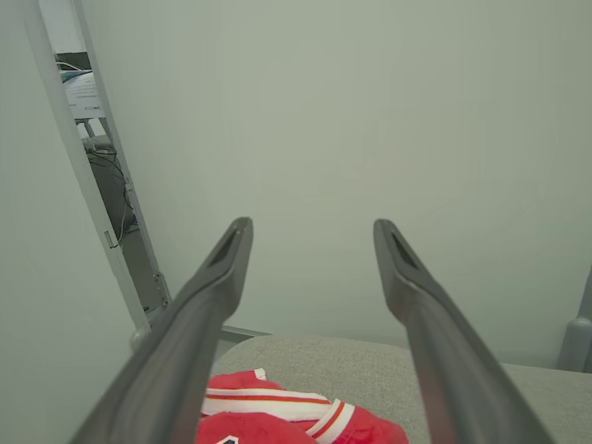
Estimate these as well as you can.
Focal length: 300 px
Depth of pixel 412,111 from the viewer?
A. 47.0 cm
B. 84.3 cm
A.
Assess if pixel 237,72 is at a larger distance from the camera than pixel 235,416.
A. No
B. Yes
B.
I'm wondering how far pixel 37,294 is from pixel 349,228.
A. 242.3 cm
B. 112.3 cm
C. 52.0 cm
C.
